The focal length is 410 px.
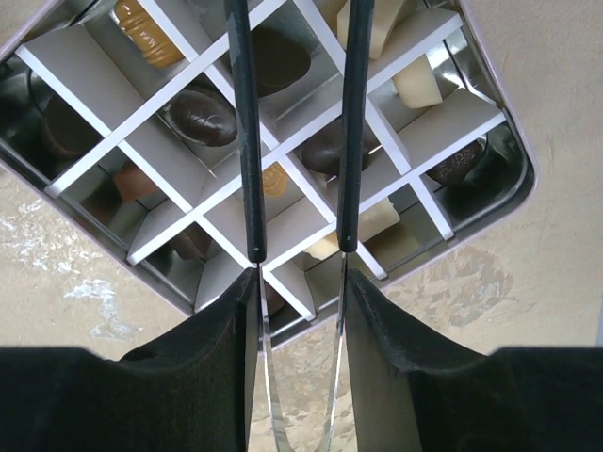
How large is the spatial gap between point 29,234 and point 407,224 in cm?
22.4

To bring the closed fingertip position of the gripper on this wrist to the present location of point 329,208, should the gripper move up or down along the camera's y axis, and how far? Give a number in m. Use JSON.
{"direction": "up", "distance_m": 0.026}

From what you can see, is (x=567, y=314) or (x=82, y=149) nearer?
(x=82, y=149)

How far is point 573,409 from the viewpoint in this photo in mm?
30

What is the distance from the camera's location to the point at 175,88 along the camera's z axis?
16.0cm

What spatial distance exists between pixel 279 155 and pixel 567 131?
176 millimetres

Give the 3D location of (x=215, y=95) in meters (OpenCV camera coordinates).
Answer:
(-0.040, -0.060, 0.190)

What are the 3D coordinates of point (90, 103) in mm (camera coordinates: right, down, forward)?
(-84, -49, 165)

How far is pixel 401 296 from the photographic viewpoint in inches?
11.50

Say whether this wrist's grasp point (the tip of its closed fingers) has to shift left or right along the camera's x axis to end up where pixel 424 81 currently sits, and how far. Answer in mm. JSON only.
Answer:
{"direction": "right", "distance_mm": 55}

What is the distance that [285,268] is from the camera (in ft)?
0.751

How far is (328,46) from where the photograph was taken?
0.514 feet

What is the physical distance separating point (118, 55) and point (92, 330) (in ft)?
0.625

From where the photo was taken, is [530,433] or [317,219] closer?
[530,433]

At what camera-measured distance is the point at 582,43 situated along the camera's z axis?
210mm

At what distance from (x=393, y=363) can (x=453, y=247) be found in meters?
0.150

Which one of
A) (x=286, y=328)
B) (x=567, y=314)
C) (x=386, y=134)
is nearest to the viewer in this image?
(x=386, y=134)

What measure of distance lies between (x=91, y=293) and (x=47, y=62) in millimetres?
165

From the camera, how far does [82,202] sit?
19.1 cm

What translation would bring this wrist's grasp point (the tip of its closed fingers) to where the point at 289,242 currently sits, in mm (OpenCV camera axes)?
(-6, -9, 58)

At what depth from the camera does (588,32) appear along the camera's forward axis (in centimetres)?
20.7

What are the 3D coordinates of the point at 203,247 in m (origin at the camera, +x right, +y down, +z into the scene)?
(-0.054, 0.012, 0.226)

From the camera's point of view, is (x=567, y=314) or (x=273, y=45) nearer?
(x=273, y=45)

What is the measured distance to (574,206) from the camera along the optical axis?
0.262m

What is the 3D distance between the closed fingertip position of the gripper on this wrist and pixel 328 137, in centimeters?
7.2

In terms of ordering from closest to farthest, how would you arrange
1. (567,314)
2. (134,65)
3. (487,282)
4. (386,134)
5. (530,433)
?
(530,433)
(386,134)
(134,65)
(487,282)
(567,314)

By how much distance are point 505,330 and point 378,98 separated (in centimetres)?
21.6
